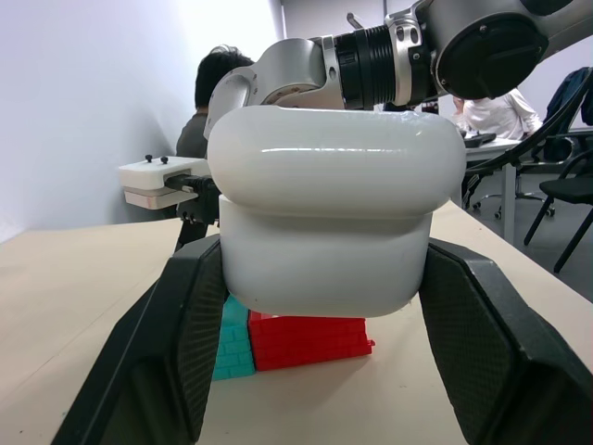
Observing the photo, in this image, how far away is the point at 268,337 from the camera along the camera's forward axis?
256 millimetres

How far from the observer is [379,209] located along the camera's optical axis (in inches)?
2.96

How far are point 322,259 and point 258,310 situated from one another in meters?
0.021

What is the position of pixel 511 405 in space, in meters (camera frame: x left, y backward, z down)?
(-0.037, -0.060, 0.031)

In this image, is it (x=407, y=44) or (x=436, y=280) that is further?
(x=407, y=44)

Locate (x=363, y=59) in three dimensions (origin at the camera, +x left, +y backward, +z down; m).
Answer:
(-0.050, -0.254, -0.115)

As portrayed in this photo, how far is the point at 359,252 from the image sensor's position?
0.269 ft

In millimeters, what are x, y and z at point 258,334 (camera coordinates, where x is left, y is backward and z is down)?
(24, -254, 77)

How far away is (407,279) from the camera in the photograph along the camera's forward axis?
0.276ft

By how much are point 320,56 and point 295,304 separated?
220 millimetres

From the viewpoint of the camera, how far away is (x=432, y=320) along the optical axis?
3.37 inches

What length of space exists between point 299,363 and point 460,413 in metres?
0.211

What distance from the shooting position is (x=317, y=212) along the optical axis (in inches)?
3.03

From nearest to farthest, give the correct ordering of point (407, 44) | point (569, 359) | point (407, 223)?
point (569, 359), point (407, 223), point (407, 44)

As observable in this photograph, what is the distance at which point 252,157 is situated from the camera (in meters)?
0.073

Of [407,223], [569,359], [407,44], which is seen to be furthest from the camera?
[407,44]

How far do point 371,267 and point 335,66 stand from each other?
0.692ft

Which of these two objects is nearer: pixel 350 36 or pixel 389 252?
pixel 389 252

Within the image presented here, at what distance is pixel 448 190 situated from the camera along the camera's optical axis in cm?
7.6

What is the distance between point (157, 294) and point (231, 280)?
0.023 meters

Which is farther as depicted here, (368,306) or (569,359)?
(368,306)

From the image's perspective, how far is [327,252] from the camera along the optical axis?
8.2cm

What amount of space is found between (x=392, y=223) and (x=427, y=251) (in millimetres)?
15
